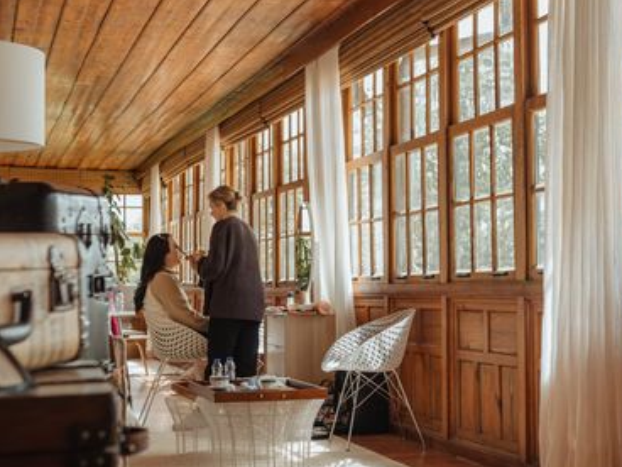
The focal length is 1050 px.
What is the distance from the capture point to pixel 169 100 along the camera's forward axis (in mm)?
10650

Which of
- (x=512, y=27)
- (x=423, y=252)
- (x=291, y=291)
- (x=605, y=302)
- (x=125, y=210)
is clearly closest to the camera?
(x=605, y=302)

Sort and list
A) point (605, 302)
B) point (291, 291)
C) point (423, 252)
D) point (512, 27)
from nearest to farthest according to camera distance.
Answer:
point (605, 302) → point (512, 27) → point (423, 252) → point (291, 291)

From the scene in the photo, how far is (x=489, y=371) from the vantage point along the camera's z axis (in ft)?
18.6

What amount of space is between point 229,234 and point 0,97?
336 centimetres

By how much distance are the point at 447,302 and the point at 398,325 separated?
0.32m

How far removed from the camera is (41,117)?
10.3 feet

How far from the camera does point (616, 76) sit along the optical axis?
13.6ft

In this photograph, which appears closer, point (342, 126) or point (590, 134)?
point (590, 134)

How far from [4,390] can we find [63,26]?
21.0 feet

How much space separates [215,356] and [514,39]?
2551 mm

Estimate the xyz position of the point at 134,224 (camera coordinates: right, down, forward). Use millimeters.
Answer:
(-2861, -154, 17287)

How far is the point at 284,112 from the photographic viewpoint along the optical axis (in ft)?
29.7

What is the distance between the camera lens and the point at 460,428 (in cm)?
601

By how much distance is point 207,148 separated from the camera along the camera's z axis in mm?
11707

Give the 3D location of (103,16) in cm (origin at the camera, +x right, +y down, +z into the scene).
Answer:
(-141, -149, 726)

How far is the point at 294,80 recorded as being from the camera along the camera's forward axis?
8553 mm

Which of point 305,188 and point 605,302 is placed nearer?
point 605,302

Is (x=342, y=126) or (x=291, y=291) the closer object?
(x=342, y=126)

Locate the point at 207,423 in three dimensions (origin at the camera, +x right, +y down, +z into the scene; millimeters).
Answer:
(-553, 1016, 5690)

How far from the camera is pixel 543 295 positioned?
15.9 feet

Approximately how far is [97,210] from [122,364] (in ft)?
14.5

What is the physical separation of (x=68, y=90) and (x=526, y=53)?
5.71m
